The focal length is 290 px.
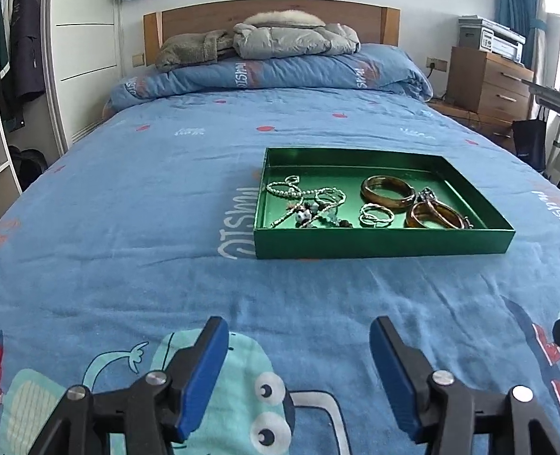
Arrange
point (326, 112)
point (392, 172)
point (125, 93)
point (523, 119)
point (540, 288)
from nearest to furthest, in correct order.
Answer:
point (540, 288) < point (392, 172) < point (326, 112) < point (125, 93) < point (523, 119)

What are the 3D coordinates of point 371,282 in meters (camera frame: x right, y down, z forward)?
(0.083, 0.049, 0.251)

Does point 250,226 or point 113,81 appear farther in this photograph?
point 113,81

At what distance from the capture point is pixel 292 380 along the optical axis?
0.18 metres

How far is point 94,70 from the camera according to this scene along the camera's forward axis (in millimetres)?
1212

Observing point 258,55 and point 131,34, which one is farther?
point 131,34

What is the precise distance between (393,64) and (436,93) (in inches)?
31.13

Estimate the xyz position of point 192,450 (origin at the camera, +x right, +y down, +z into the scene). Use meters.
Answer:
(-0.061, 0.144, 0.142)

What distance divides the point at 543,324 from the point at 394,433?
19.7cm

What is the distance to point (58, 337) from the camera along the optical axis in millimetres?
203

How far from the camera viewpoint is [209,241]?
0.992 feet

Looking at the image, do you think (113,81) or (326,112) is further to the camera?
(113,81)

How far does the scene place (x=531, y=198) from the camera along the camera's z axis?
15.64 inches

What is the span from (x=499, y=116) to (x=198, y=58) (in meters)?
1.80

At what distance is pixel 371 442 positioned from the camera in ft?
0.47

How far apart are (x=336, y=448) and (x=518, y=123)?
202.7 cm

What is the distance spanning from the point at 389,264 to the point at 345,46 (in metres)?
1.28

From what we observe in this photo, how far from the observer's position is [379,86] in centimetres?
121.5

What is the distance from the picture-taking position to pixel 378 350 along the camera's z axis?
0.10m

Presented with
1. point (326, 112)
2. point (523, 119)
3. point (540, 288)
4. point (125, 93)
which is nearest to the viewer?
point (540, 288)

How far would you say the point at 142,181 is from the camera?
0.44 metres

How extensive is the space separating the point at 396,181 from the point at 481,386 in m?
0.30

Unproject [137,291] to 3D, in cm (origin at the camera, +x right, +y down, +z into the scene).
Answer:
(-13.7, 5.9, 24.9)
